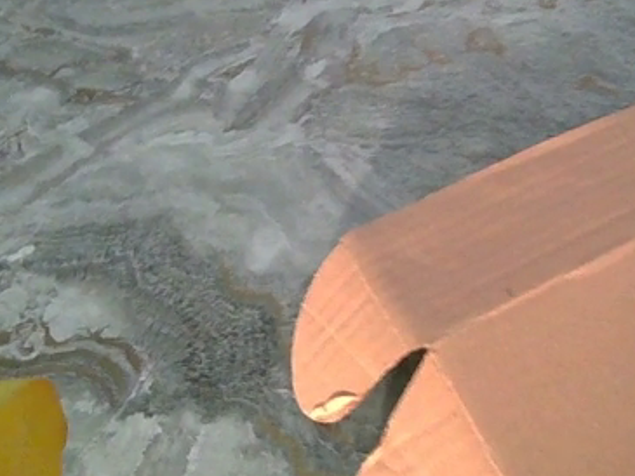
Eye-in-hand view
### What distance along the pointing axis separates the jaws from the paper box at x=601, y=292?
~6 cm.

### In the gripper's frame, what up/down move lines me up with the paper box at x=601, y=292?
Down by 2 cm.

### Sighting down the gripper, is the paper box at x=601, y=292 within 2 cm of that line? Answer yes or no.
No.

